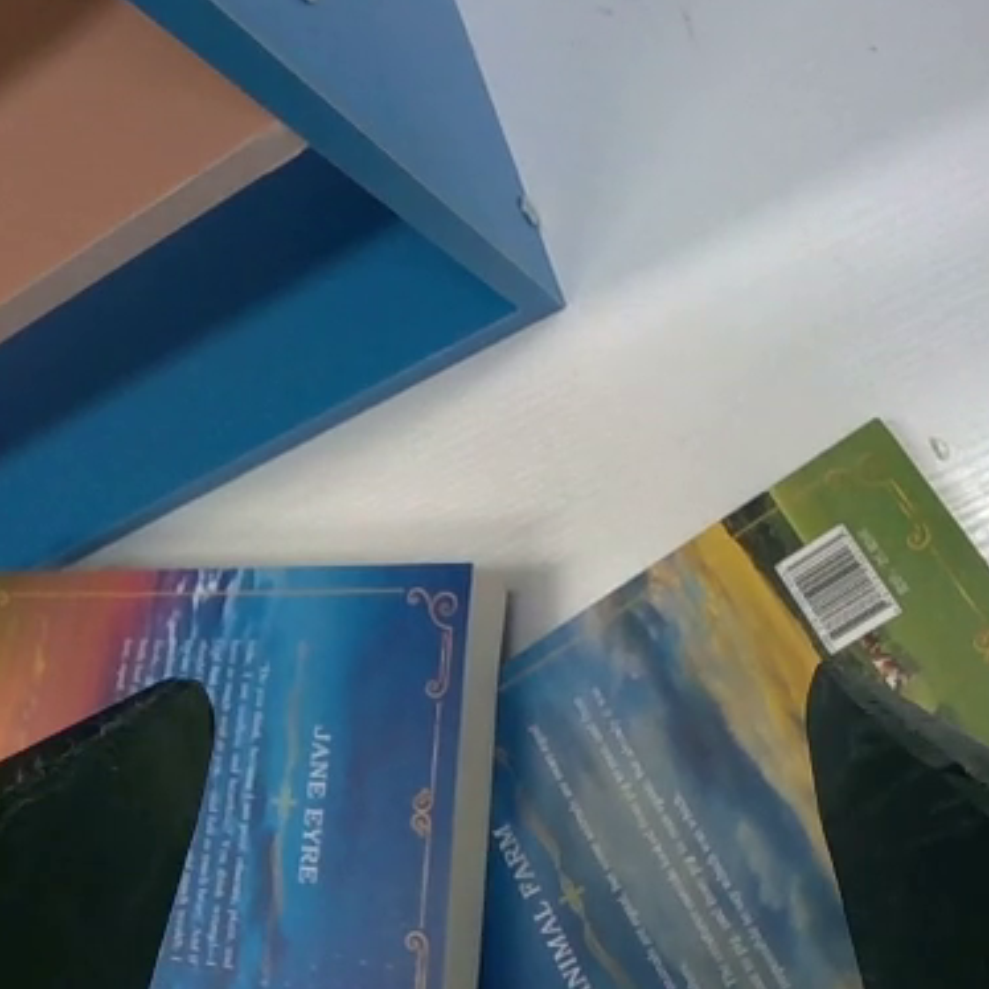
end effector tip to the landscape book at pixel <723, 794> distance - 16.8 cm
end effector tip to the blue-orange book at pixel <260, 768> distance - 20.0 cm
